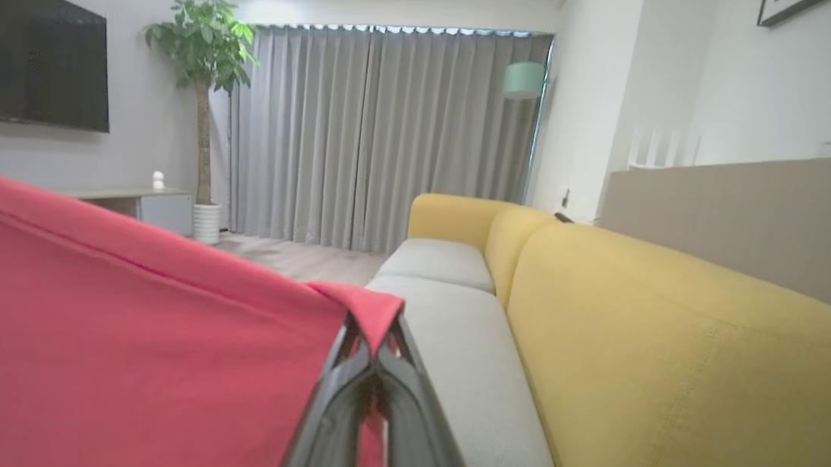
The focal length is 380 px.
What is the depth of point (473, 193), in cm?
344.5
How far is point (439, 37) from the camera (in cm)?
322.7
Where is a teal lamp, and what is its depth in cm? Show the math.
Location: (523, 78)
Edges: (503, 79), (543, 83)
Size in pixels = sqrt((543 - 503)^2 + (83 - 79)^2) = 40 px
Physical size ≈ 28.5 cm
Distance = focal length * physical size / size in pixels = 380 * 28.5 / 40 = 270.8 cm
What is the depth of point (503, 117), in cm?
325.2
